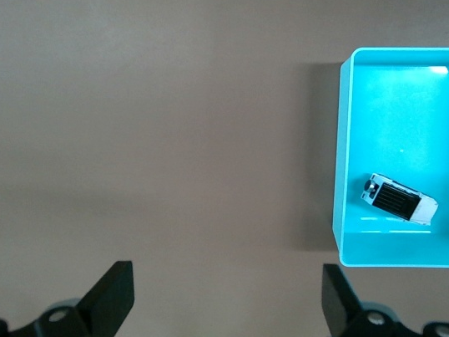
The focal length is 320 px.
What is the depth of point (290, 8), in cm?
49.3
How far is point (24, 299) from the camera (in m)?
0.604
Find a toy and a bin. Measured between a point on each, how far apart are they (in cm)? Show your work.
Toy: pixel (398, 199), depth ≈ 50.5 cm
Bin: pixel (343, 159), depth ≈ 46.1 cm
Difference in the image plane ≈ 11.8 cm
Depth difference = 50.5 - 46.1 = 4.4 cm
Distance = sqrt(difference in the image plane^2 + depth difference^2) = sqrt(11.8^2 + 4.4^2) = 12.6 cm
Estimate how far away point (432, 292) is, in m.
0.564
